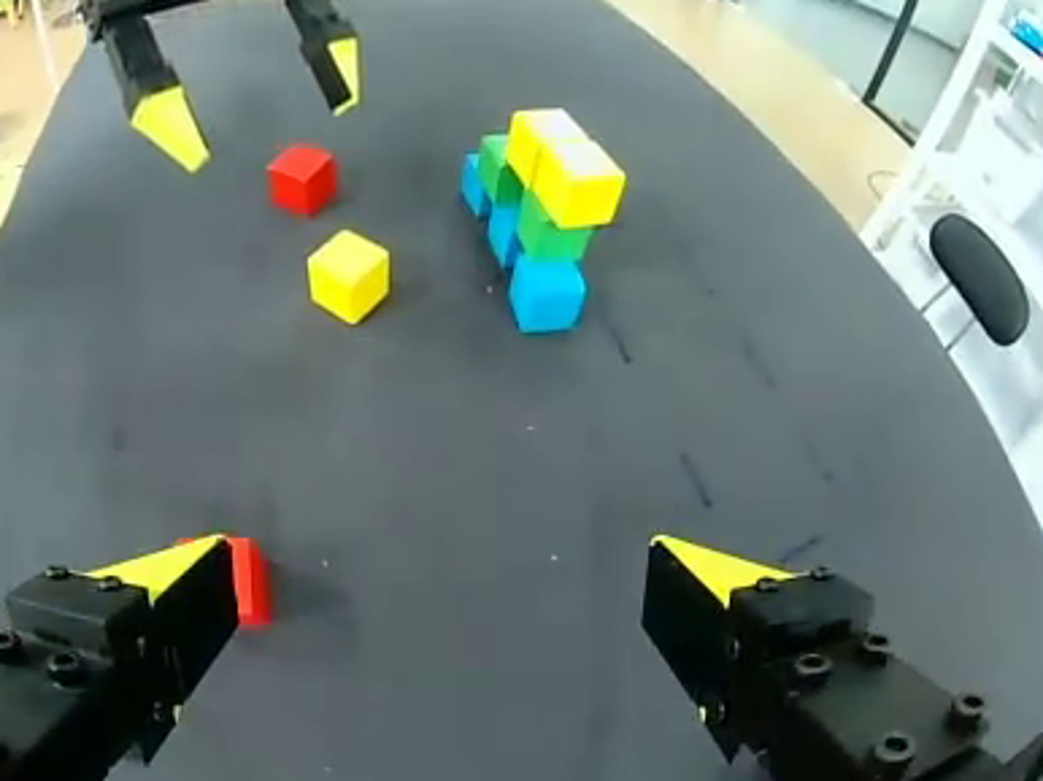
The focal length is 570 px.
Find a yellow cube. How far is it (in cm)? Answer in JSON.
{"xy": [349, 268], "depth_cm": 27.6}
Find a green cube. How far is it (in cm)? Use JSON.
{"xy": [541, 241], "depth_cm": 28.2}
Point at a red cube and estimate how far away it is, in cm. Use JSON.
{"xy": [301, 177], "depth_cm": 32.1}
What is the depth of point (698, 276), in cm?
34.6
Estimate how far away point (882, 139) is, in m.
2.37
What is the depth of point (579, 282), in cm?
28.7
